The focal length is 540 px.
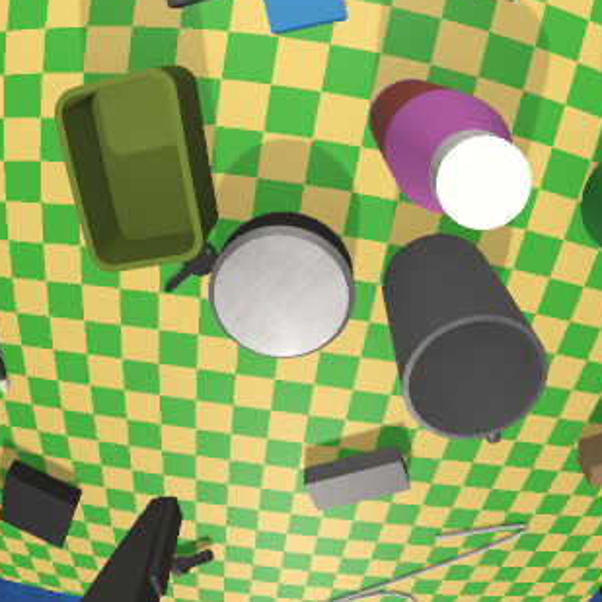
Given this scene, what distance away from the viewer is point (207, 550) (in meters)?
0.453

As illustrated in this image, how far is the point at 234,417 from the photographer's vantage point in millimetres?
389

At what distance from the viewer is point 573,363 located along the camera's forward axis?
0.356 m

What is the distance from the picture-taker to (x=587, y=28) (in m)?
0.256

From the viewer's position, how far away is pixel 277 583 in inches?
19.06

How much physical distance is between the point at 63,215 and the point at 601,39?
0.343 meters

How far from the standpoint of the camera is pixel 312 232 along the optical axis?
0.292 metres

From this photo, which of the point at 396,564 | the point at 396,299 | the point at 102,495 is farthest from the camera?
the point at 396,564

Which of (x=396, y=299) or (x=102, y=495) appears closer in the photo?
(x=396, y=299)

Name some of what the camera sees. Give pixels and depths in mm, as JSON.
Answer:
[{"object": "tray", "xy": [139, 168], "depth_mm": 306}, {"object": "bottle", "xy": [462, 166], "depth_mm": 152}, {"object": "mug", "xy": [468, 359], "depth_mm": 311}, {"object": "key", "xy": [195, 267], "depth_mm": 334}, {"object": "can", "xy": [283, 285], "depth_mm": 302}]

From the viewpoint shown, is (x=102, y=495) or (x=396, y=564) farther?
(x=396, y=564)

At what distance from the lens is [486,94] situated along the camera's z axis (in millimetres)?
280

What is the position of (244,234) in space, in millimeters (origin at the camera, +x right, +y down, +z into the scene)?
(-31, -37, 294)

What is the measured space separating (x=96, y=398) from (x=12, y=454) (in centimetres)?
12.2

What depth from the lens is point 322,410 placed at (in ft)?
1.257

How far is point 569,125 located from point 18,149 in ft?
1.100

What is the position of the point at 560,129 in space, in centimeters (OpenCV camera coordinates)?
(15.0, -10.8, 28.5)

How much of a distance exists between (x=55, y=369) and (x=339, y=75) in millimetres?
284
